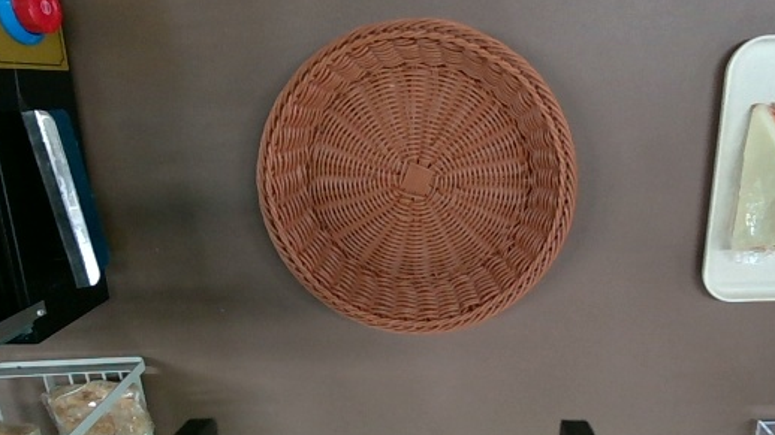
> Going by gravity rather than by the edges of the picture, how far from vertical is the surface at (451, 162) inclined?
88°
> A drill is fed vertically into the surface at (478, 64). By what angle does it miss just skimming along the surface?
28°
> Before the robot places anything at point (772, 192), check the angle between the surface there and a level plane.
78°
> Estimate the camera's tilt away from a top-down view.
16°
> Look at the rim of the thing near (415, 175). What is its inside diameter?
27cm
